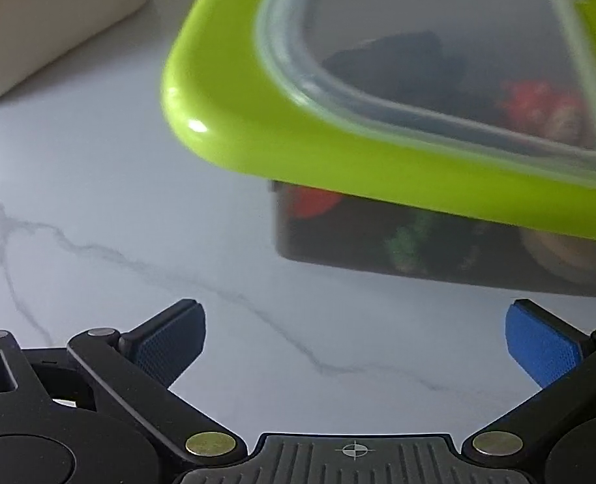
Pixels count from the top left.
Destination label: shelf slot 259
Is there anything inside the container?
Yes, several items.

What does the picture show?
A gripper with blue-padded fingers faces a see-through container with a bright green-rimmed lid on a white marbled surface.

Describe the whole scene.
A translucent container with a lime-green-rimmed lid sits on a white, grey-veined surface, with colourful items dimly visible inside. A black gripper with two blue-padded fingers reaches in from the bottom edge. Part of a pale object shows in the top left corner.

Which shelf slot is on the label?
The label says shelf slot 259.

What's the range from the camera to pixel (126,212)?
approx. 33.9 centimeters

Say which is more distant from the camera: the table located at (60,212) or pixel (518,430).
the table located at (60,212)

